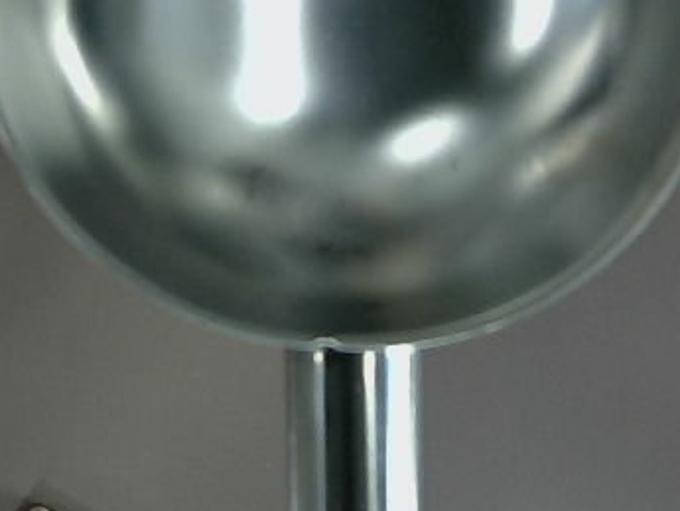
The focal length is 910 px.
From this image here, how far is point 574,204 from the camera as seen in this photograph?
11.3cm

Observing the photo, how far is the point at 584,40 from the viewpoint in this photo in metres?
0.12

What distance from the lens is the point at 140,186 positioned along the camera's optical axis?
0.356ft

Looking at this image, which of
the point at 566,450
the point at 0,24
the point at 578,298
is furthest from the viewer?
the point at 566,450

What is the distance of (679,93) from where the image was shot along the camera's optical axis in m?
0.12

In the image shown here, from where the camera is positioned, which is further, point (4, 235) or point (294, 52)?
point (4, 235)

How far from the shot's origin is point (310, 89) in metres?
0.11

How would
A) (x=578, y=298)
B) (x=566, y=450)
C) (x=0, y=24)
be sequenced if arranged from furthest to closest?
1. (x=566, y=450)
2. (x=578, y=298)
3. (x=0, y=24)

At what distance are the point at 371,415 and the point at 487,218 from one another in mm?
27

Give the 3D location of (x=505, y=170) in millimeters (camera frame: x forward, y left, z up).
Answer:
(112, -20, 10)

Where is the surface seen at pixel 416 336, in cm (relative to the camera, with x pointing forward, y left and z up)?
(10.8, -0.9, -0.9)

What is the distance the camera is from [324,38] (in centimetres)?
11.0

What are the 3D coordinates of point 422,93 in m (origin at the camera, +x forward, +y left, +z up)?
(0.112, -0.010, 0.020)

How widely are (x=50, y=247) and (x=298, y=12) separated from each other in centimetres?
28.6

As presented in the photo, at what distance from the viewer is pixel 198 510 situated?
0.43 metres

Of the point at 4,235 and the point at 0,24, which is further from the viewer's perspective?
the point at 4,235

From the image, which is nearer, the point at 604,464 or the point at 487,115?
the point at 487,115

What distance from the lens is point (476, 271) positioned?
0.11m

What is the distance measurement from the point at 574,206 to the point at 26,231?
299 mm

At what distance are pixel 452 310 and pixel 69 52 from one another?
0.182 feet

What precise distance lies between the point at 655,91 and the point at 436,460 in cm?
30.7

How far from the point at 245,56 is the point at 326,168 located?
0.056ft

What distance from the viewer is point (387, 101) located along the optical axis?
0.11 m
